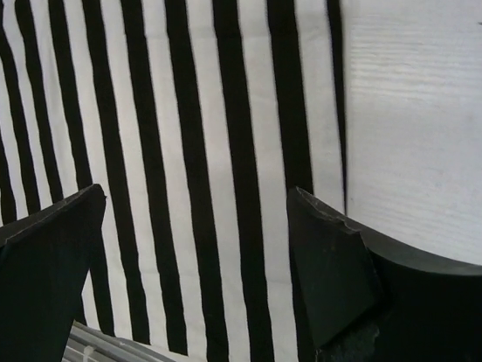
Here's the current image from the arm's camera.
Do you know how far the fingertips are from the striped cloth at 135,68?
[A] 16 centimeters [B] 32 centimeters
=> A
